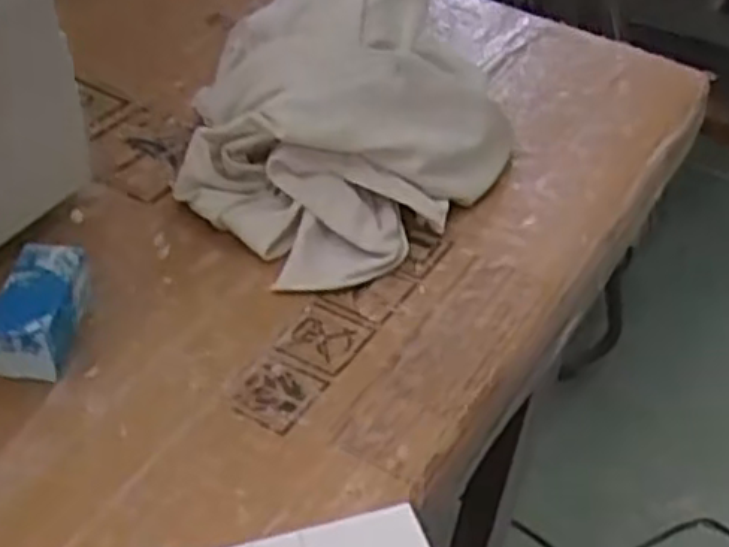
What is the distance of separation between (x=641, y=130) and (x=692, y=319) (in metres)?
1.198

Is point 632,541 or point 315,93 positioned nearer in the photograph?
point 315,93

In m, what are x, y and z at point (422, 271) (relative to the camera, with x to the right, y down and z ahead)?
(0.026, -0.001, 0.438)

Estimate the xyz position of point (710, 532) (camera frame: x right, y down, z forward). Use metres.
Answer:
(0.461, 0.346, 1.279)

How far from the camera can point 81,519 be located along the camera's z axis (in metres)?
0.327

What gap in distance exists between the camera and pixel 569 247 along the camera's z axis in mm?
453

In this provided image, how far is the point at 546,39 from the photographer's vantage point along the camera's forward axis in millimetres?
611

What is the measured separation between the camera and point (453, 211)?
46.5cm

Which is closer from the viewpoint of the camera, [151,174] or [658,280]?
[151,174]

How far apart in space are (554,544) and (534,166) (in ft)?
2.776

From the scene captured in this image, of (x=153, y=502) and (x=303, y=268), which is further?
(x=303, y=268)

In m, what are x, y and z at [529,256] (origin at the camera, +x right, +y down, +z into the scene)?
(0.077, -0.008, 0.450)

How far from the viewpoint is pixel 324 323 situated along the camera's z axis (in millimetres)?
407

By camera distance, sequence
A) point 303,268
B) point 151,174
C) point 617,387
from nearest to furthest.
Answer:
point 303,268 → point 151,174 → point 617,387

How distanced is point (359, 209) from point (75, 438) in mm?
164

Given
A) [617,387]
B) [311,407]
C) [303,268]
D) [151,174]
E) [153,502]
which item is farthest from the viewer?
[617,387]

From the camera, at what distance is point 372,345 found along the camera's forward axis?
400 millimetres

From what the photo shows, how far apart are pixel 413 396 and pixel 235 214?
0.401ft

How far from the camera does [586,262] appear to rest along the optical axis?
17.71 inches

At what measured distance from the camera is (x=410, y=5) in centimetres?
47.2

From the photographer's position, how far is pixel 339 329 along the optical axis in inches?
15.94

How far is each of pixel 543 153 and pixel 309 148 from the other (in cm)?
14.1

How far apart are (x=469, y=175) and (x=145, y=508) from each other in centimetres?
22.6
